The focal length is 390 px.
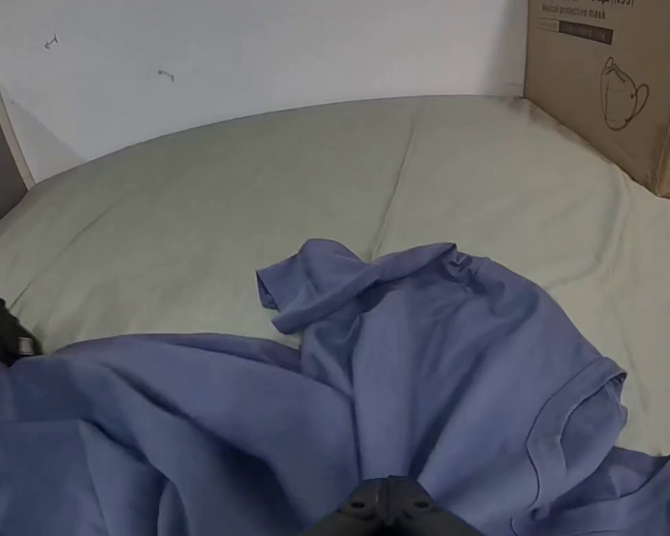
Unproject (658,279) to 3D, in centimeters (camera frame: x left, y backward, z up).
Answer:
(-31.3, -29.4, 0.0)

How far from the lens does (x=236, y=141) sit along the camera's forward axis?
30.49 inches

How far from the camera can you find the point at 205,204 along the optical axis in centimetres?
53.6

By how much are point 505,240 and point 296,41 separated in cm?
78.9

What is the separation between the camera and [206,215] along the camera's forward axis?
50.8 centimetres

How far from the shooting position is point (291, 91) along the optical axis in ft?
3.125

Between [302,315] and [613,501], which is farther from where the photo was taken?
[302,315]

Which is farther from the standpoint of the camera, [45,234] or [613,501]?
[45,234]

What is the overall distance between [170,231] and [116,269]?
85 millimetres

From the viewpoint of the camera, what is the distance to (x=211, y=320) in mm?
333

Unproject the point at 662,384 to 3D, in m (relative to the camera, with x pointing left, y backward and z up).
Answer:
(-0.236, -0.206, -0.077)

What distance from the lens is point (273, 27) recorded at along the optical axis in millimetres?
857

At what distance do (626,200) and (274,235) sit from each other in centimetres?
44.9

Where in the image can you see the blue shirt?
(391, 384)

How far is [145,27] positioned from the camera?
837 mm

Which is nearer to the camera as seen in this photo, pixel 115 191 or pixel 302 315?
pixel 302 315

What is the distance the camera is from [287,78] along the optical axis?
933mm

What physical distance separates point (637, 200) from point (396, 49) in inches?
27.48
